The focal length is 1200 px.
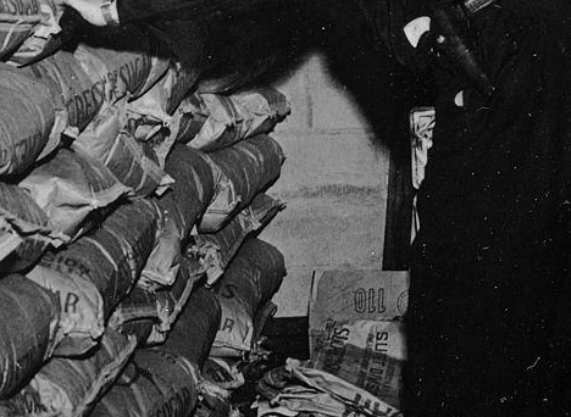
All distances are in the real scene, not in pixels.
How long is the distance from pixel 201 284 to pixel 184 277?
1.04ft

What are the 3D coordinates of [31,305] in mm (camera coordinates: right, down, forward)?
(-463, 175, 2207)

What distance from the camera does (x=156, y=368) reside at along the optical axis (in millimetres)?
2844

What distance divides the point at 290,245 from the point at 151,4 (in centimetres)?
197

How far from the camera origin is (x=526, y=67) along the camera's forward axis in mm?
2313

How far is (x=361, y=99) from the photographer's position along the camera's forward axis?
13.3 ft

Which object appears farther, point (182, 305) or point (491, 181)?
point (182, 305)

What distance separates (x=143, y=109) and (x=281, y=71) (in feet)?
4.18

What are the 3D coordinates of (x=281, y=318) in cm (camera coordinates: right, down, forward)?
(-1, 38, 418)

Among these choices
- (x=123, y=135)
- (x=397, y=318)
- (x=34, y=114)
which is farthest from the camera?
(x=397, y=318)

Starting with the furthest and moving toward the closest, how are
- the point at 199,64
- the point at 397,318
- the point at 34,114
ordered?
the point at 397,318, the point at 199,64, the point at 34,114

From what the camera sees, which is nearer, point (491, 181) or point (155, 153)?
point (491, 181)

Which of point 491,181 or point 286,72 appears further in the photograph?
point 286,72

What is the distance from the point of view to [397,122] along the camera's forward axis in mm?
4049

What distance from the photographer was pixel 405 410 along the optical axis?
3137 mm

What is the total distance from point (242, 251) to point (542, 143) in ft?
5.54

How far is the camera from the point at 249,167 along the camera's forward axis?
3.63 metres

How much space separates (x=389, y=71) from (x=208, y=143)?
88 centimetres

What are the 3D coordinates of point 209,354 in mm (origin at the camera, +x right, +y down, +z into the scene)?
(-213, 405, 3392)

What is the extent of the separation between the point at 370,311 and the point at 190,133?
968mm

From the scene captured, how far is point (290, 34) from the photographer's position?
397 centimetres

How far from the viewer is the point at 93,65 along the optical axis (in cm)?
252

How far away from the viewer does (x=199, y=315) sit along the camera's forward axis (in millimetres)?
3202
